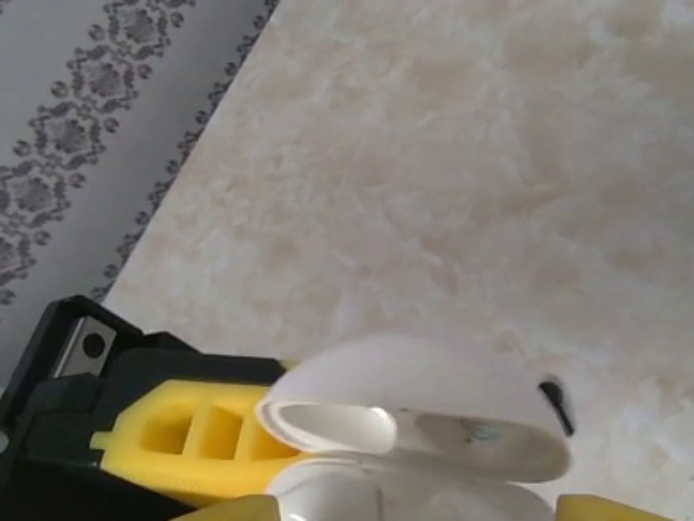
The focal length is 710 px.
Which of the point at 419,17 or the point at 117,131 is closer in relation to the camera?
the point at 419,17

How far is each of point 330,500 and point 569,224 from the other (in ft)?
1.18

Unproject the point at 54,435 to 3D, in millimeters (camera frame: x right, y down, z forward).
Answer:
(-58, 35, 146)

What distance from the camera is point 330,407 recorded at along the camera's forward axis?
0.11 metres

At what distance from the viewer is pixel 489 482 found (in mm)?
103

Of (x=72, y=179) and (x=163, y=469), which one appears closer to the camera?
(x=163, y=469)

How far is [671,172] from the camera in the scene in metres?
0.41

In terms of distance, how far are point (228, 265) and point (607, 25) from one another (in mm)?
336

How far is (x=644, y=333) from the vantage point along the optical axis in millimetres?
376

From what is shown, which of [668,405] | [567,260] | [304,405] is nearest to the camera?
[304,405]

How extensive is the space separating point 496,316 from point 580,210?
0.276 feet

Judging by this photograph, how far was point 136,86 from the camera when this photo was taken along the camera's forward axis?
0.68 m

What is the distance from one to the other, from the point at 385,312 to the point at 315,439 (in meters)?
0.37

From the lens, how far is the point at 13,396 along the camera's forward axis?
0.534 ft

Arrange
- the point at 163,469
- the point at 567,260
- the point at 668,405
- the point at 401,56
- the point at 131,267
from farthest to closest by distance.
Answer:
the point at 131,267, the point at 401,56, the point at 567,260, the point at 668,405, the point at 163,469

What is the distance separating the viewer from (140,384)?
0.478 feet

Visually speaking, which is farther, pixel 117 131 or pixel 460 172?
pixel 117 131

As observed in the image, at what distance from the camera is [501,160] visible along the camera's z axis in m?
0.47

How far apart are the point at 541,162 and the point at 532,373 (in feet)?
0.47

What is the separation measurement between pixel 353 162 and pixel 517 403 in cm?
46.3

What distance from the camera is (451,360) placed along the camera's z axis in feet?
0.33

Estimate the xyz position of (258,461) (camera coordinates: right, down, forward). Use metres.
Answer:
(-0.016, 0.036, 0.129)

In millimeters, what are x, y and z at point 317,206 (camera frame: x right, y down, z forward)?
(-22, -41, 549)
